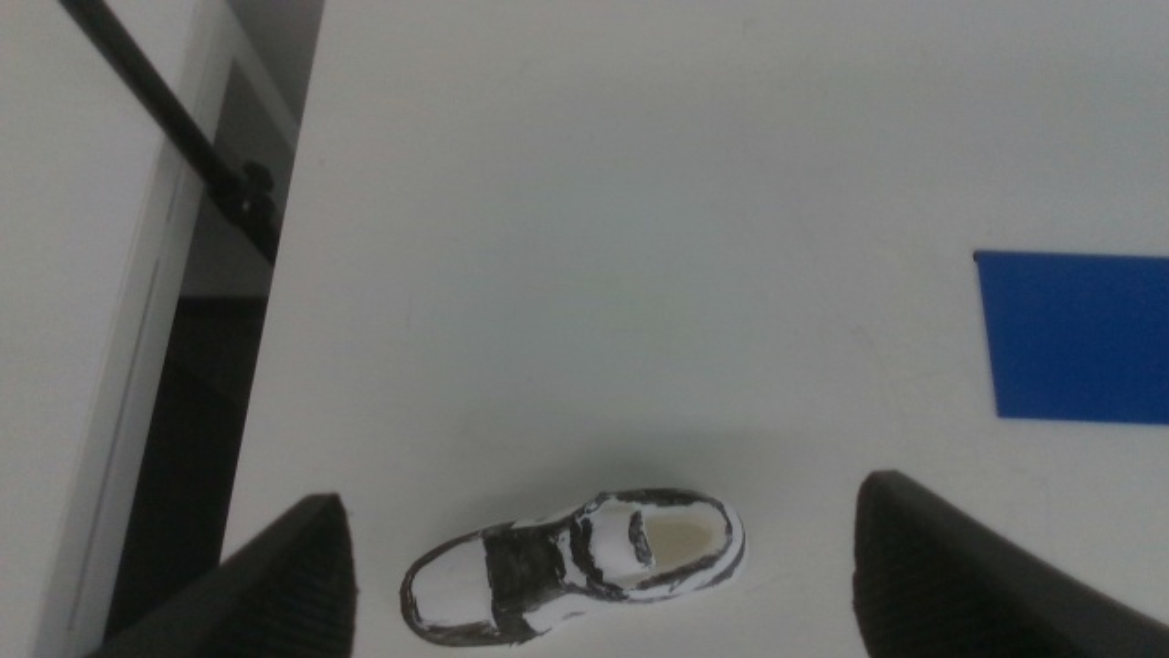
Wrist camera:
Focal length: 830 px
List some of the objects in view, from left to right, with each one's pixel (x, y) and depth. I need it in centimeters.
black metal pole: [243, 200]; 56.5 cm
black and white shoe: [512, 582]; 37.5 cm
blue rectangular sheet: [1071, 337]; 45.8 cm

